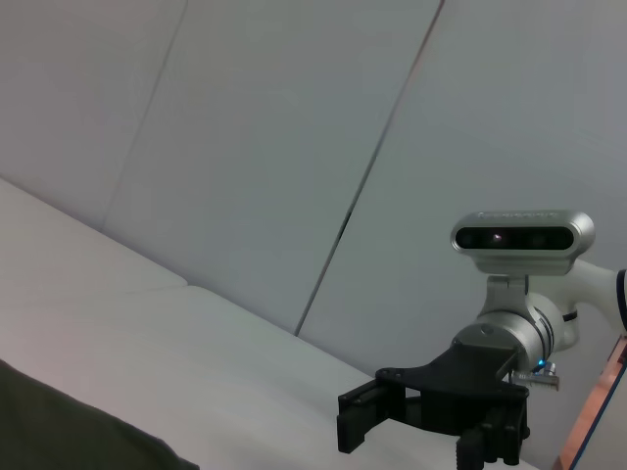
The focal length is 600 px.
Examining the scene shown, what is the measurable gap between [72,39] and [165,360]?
63.8 centimetres

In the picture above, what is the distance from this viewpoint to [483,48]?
0.81m

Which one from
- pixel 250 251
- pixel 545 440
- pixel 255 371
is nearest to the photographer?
pixel 255 371

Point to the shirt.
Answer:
[79, 431]

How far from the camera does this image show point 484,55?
2.640 ft

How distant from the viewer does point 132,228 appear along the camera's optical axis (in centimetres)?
97.3

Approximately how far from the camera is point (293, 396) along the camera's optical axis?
2.155 ft

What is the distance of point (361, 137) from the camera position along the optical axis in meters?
0.86

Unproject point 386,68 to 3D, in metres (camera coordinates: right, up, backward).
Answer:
(0.111, 0.241, -0.843)

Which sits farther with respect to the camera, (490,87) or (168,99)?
(168,99)

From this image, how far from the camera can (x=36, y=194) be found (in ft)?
3.36

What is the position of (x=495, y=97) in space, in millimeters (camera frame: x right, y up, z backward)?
(250, 189, -801)

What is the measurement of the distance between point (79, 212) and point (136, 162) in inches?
5.36

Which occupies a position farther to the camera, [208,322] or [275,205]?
[275,205]

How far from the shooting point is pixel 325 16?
86.7 centimetres

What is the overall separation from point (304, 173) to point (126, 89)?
33.0 cm

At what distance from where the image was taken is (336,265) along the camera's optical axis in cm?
87.3

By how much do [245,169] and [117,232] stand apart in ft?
0.81
